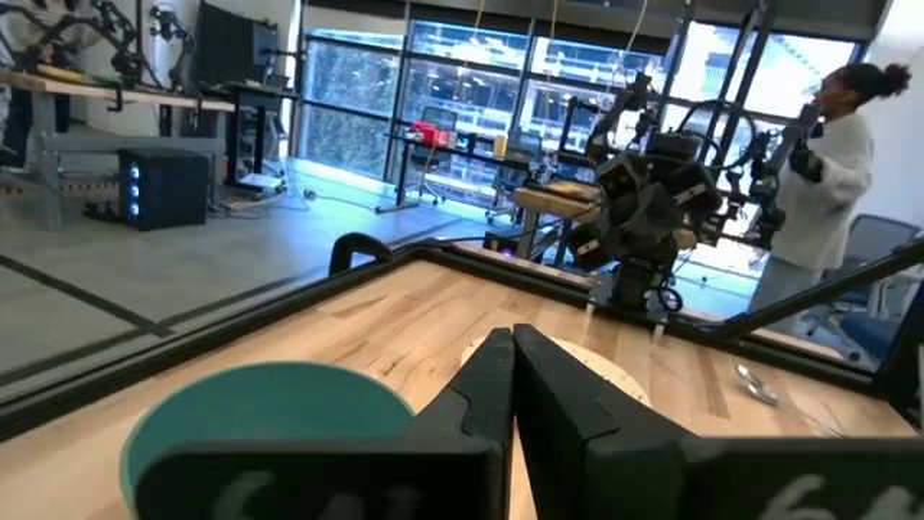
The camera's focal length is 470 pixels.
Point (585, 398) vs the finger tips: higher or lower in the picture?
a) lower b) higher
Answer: a
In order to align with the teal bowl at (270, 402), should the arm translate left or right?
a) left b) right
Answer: a
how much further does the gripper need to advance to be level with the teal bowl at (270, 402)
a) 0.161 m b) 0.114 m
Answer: a
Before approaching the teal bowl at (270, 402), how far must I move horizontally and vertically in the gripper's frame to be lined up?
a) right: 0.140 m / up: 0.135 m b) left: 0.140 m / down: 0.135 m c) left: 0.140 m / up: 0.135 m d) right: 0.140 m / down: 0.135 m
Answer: b
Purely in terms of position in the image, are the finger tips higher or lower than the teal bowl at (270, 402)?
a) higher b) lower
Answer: a
